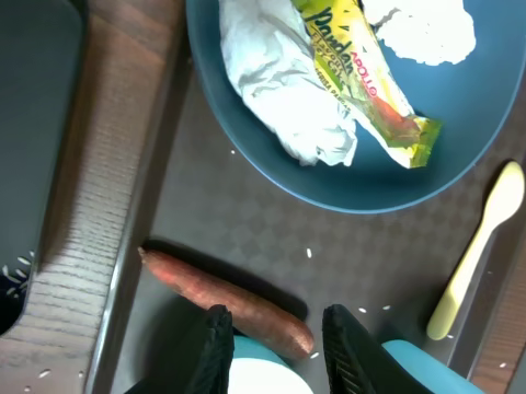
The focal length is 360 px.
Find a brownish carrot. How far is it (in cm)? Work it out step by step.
Position in the image: (263, 321)
Opposite edges: (142, 248), (311, 350)
Span in pixels = √((311 − 142)² + (350 − 248)²) = 197 px
True span ≈ 12.9 cm
Depth = focal length × true span / span in pixels = 360 × 12.9 / 197 = 23.6 cm
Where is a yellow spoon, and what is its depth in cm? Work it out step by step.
Position in the image: (504, 200)
Opposite edges: (434, 339), (520, 167)
Span in pixels = √((520 − 434)² + (339 − 167)²) = 192 px
True span ≈ 15.8 cm
Depth = focal length × true span / span in pixels = 360 × 15.8 / 192 = 29.6 cm
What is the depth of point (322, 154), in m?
0.22
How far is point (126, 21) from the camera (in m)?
0.20
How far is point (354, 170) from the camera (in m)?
0.23
